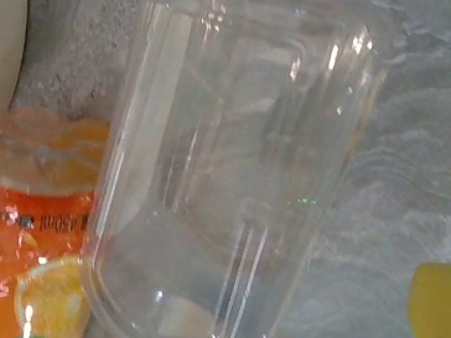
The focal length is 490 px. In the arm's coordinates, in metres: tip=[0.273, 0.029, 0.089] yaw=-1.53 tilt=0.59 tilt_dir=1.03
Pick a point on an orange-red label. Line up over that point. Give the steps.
Orange-red label: pixel (9, 243)
Where the gripper would land: (292, 190)
Error right in the image ≈ -0.065 m
Error up in the image ≈ -0.009 m
Image right, in the arm's axes = (cos(yaw), sin(yaw)) = (cos(-1.53), sin(-1.53)) = (0.041, -0.999)
Image up, in the arm's axes = (-sin(yaw), cos(yaw)) = (0.999, 0.041)
Move = error right · image right + error up · image up = -0.065 · (0.041, -0.999) + (-0.009) · (0.999, 0.041) = (-0.012, 0.065) m
New position = tip + move = (0.273, 0.029) + (-0.012, 0.065) = (0.261, 0.094) m
Length of the move = √((-0.012)² + 0.065²) = 0.066 m
Already lined up (within 0.02 m)? 0.066 ≥ 0.02, so no
